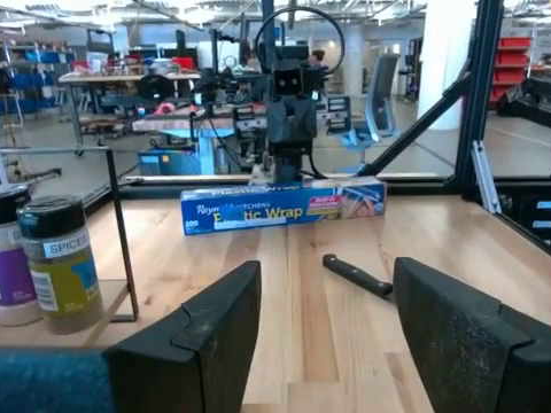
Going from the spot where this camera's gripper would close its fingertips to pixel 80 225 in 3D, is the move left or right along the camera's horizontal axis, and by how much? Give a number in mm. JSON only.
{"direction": "left", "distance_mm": 169}

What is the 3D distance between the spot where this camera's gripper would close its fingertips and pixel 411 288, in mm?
26

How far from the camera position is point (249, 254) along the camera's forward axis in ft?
1.723

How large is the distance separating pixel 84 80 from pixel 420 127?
463.9 centimetres

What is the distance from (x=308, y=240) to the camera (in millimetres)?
563

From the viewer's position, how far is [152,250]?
55.0 cm

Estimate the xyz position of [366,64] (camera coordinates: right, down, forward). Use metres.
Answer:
(1.040, -1.606, 4.167)

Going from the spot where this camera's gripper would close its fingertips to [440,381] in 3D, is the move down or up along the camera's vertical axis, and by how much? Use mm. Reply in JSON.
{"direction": "down", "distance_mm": 18}

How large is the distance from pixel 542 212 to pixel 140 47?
4.807m

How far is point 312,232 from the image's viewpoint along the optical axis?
591 mm

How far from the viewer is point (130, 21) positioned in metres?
4.658

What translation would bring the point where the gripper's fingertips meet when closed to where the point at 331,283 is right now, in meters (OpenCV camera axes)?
(0.052, 0.073, 0.336)

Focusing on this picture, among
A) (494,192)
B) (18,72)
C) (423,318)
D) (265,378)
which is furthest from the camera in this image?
(18,72)

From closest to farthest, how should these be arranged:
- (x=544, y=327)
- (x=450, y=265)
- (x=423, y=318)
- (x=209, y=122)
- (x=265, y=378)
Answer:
(x=544, y=327) < (x=423, y=318) < (x=265, y=378) < (x=450, y=265) < (x=209, y=122)

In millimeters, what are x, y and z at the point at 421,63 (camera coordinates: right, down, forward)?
(1572, -1530, 3899)

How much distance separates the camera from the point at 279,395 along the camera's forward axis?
293 mm

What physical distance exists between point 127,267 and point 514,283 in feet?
1.426

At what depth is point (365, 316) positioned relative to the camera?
1.257 feet

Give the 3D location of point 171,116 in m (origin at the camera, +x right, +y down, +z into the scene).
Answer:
(-0.614, -0.536, 2.250)

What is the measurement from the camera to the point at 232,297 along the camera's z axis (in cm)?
7.8

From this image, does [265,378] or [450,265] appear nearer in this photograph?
[265,378]

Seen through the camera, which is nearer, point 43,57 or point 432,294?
point 432,294

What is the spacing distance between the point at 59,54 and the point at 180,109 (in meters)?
3.220

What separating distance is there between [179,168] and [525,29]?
392.4 cm

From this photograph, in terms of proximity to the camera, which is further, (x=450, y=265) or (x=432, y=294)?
(x=450, y=265)

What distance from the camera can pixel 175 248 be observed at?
55.1 cm

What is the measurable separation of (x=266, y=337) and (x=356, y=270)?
5.79 inches
